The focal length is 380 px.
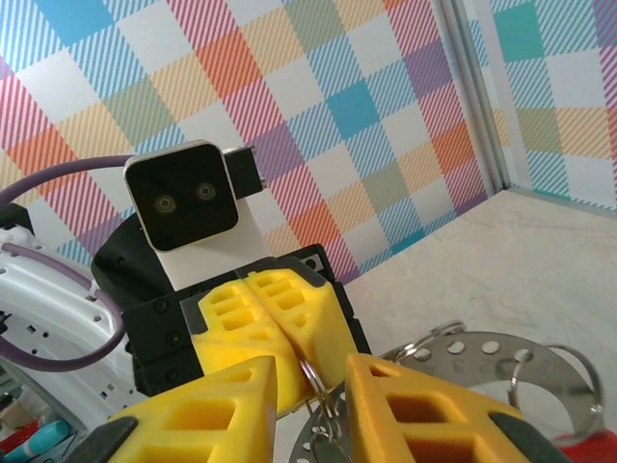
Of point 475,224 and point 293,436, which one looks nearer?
point 293,436

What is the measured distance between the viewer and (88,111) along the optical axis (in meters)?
0.625

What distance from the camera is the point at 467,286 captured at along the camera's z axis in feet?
2.011

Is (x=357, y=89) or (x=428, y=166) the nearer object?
(x=357, y=89)

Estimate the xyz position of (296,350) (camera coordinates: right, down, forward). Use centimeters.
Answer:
(-0.2, 3.3, 10.5)

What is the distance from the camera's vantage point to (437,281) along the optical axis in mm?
660

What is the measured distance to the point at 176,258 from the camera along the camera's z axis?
0.594 ft

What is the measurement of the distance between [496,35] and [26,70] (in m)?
0.790

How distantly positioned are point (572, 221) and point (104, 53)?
2.691ft

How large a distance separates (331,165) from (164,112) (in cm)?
32.3

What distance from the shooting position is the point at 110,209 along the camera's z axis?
0.683 metres

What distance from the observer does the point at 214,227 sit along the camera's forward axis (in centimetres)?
17.7

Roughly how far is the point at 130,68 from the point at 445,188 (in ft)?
2.183

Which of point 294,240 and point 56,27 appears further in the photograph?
point 294,240

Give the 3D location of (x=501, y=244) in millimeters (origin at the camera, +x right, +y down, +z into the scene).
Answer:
(348, 21, 663)

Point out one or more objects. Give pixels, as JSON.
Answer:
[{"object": "keyring", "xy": [310, 372]}]

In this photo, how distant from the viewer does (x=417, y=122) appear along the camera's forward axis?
779 mm

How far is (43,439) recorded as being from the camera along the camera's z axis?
73.0 centimetres
